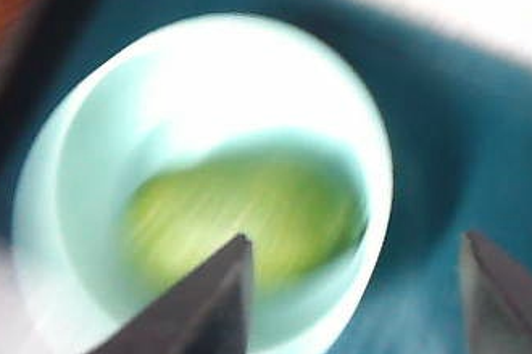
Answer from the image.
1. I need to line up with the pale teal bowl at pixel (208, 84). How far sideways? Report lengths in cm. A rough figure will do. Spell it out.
left: six centimetres
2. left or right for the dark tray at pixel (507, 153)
right
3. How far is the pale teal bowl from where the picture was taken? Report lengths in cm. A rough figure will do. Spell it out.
twenty-seven centimetres
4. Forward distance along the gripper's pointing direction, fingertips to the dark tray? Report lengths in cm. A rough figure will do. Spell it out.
fourteen centimetres
